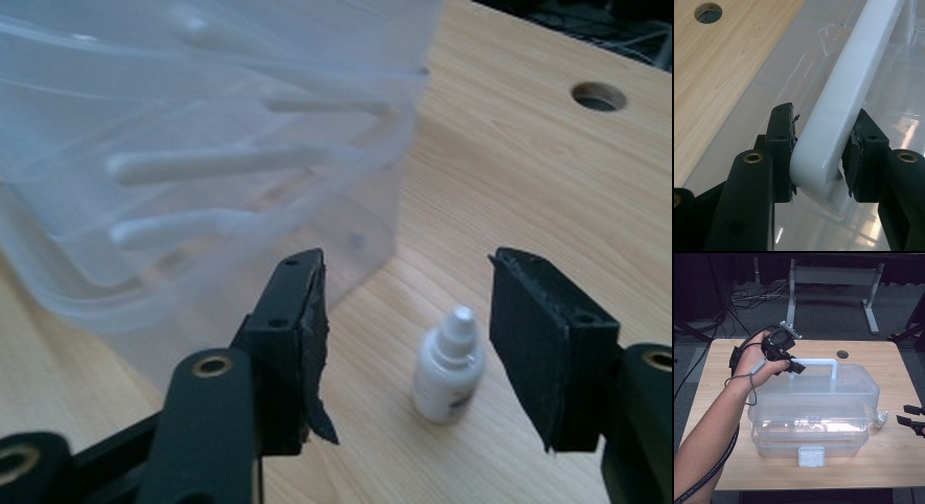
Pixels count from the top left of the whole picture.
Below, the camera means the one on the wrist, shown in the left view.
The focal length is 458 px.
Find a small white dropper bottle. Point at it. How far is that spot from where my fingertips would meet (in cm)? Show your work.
Where the fingertips would meet: pixel (407, 278), depth ≈ 11.2 cm
Small white dropper bottle: pixel (448, 366), depth ≈ 19.0 cm
Forward = object depth - fingertip depth = 19.0 - 11.2 = 7.8 cm
Right of the fingertips ≈ 2.3 cm
Down from the fingertips ≈ 4.1 cm
Distance = √(forward² + right² + down²) = √(7.8² + 2.3² + 4.1²) = 9.1 cm
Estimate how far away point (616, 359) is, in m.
0.070
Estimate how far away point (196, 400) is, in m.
0.061
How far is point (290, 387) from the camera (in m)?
0.074
